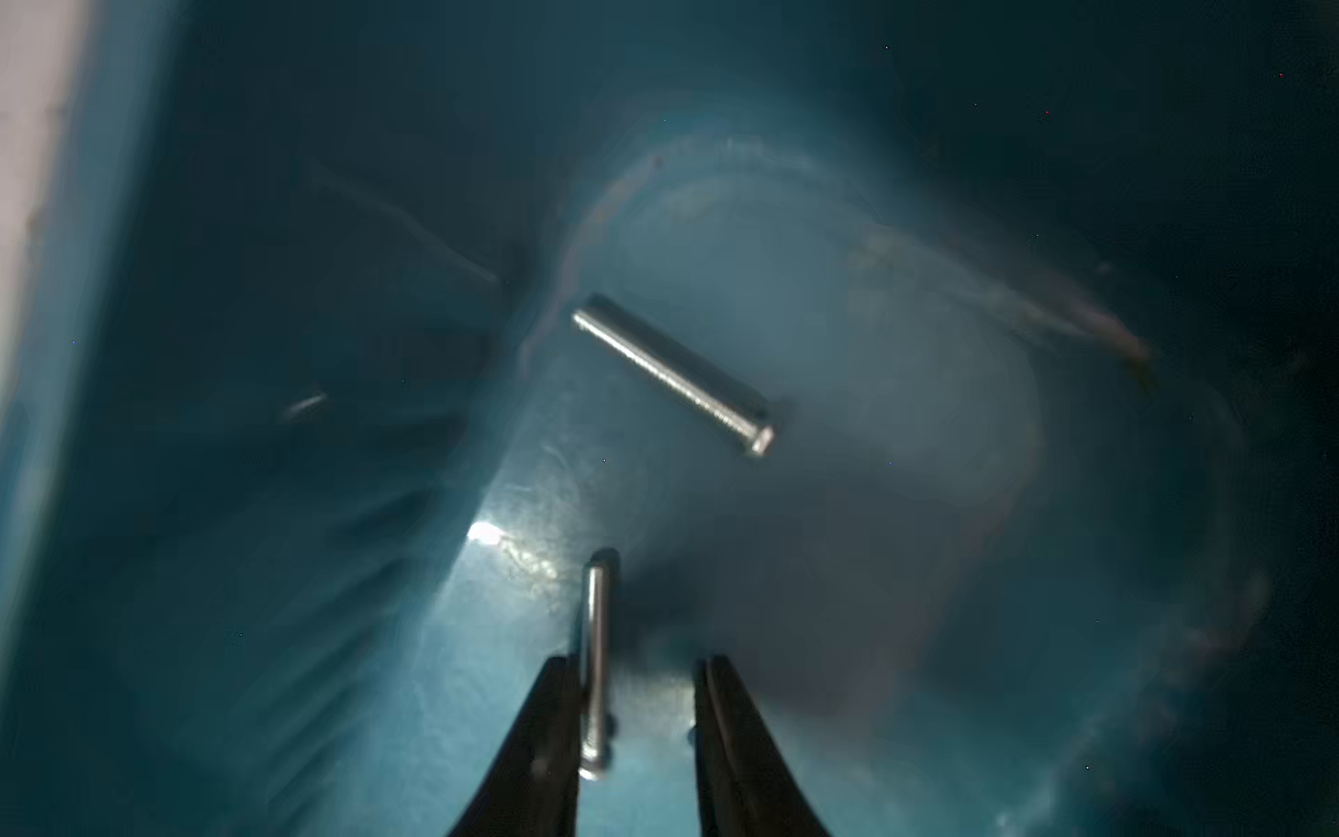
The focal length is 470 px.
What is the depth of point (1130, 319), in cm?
8.0
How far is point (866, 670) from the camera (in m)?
0.097
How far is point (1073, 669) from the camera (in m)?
0.093
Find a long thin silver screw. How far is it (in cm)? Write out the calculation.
Pixel: (755, 434)
Opposite edges: (572, 317), (768, 446)
Apparent size = √((768 − 572)² + (446 − 317)²) = 235 px
True size ≈ 4.4 cm
Distance = focal length × true size / apparent size = 470 × 4.4 / 235 = 8.8 cm
